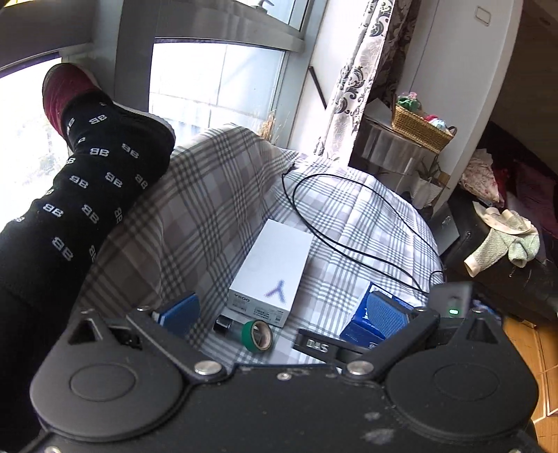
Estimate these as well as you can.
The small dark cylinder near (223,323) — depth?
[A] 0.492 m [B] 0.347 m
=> [B]
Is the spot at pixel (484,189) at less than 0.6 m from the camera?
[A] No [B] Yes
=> [A]
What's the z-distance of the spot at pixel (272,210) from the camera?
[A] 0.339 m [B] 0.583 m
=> [B]
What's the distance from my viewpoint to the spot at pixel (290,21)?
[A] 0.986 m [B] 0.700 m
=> [A]
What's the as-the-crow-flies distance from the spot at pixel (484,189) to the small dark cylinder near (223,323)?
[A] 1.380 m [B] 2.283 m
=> [A]
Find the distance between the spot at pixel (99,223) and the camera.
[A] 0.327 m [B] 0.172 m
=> [B]
